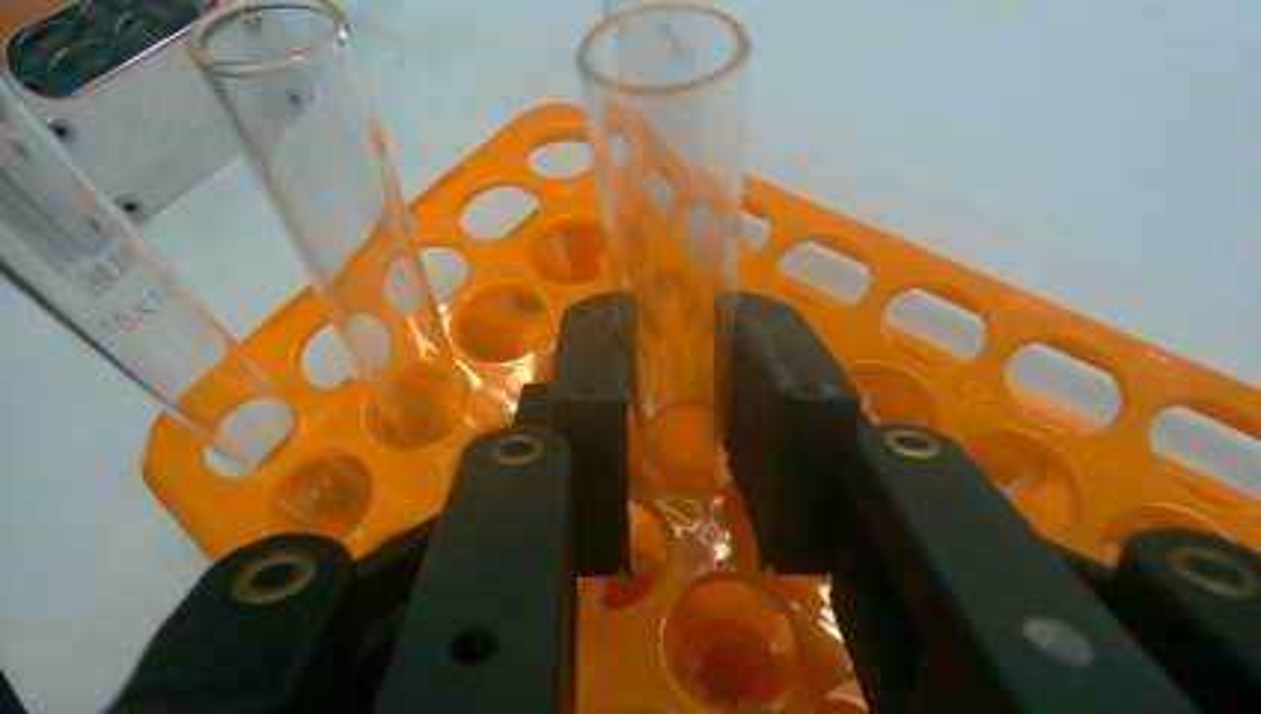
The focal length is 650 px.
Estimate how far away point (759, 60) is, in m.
0.246
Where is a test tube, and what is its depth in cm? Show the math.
Position in the image: (81, 263)
Edge pixels: (69, 329), (153, 254)
Apparent size = sqrt((153 - 69)**2 + (329 - 254)**2) = 113 px
Physical size ~ 1.4 cm
Depth = focal length * physical size / apparent size = 650 * 1.4 / 113 = 8.1 cm
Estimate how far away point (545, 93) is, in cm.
24.7
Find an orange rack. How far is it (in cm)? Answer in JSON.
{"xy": [1087, 456], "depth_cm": 10.2}
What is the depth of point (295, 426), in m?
0.116
